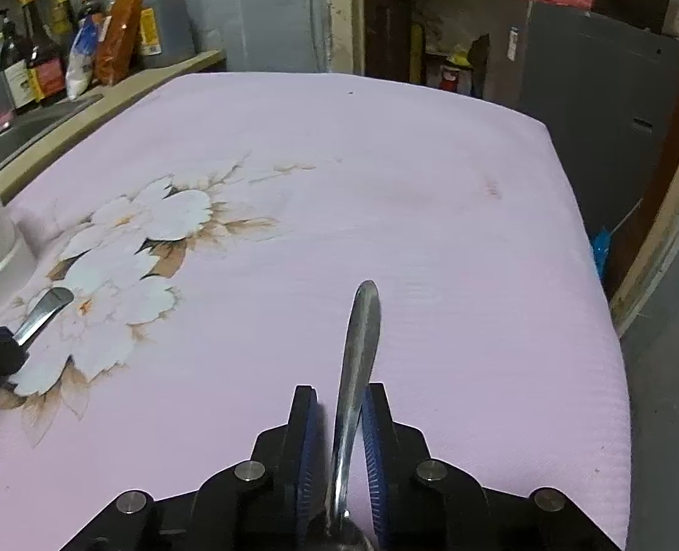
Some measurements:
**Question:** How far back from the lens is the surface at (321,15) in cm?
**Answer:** Approx. 55.9 cm

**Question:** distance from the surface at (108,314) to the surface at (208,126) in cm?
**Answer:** Approx. 21.4 cm

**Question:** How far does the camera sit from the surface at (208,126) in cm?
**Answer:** Approx. 31.7 cm

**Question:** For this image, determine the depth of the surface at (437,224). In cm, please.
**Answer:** Approx. 20.9 cm

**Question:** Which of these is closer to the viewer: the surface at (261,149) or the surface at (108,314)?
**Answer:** The surface at (108,314)

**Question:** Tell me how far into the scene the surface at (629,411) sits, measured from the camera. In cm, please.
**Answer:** Approx. 12.0 cm

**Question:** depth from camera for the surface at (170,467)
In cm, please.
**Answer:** Approx. 11.7 cm

